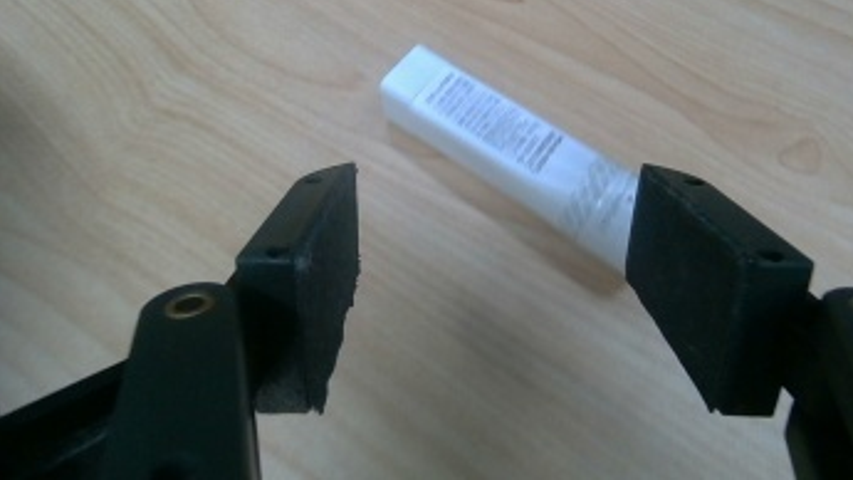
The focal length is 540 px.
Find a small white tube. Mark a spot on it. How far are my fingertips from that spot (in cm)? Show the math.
Where the fingertips would meet: pixel (484, 214), depth ≈ 11.2 cm
Small white tube: pixel (500, 139), depth ≈ 14.5 cm
Ahead = object depth - fingertip depth = 14.5 - 11.2 = 3.3 cm
Right of the fingertips ≈ 0.7 cm
Down from the fingertips ≈ -1.8 cm
Distance = sqrt(ahead^2 + right^2 + down^2) = sqrt(3.3^2 + 0.7^2 + (-1.8)^2) = 3.8 cm
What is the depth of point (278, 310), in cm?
7.2
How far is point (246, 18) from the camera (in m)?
0.190
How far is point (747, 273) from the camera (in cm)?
7.0
